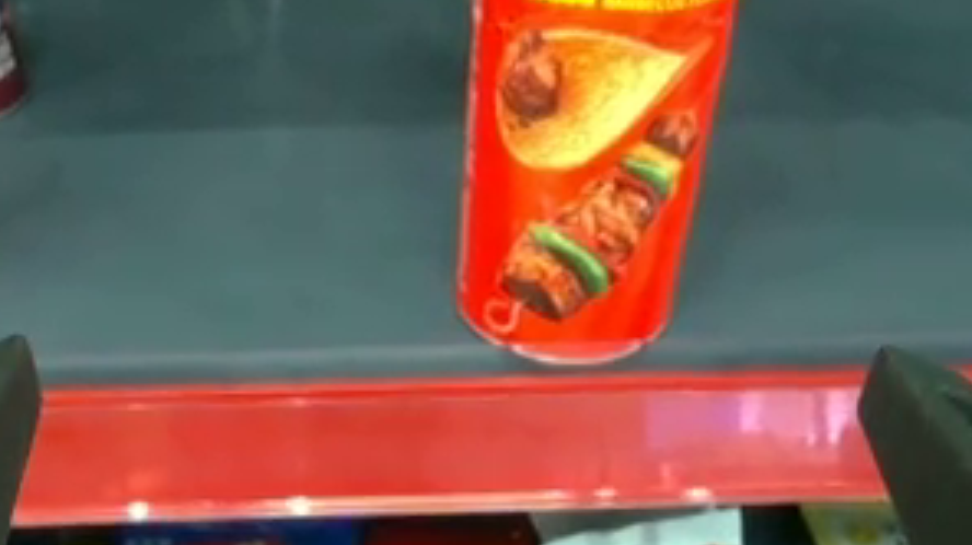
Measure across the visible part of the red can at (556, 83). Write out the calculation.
Real span ≈ 6.1 cm
Opposite edges: (469, 78), (718, 95)
Span in pixels = √((718 − 469)² + (95 − 78)²) = 250 px
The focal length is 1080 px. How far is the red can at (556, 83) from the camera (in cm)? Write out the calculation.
Depth = focal length × real span / span in pixels = 1080 × 6.1 / 250 = 26.4 cm
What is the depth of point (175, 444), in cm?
30.2
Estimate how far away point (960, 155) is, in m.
0.393
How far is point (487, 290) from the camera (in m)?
0.303
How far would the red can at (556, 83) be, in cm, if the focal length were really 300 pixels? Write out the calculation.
Depth = focal length × real span / span in pixels = 300 × 6.1 / 250 = 7.3 cm
